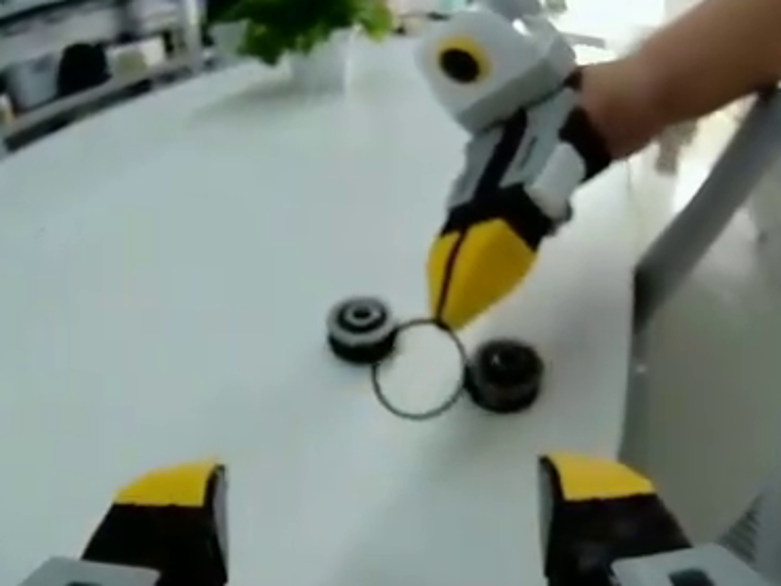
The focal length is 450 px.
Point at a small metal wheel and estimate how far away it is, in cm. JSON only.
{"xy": [362, 328], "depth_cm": 25.9}
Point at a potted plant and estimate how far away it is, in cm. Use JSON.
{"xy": [301, 13], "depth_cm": 75.3}
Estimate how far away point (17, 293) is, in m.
0.332
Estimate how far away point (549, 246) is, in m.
0.357
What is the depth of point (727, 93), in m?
0.219
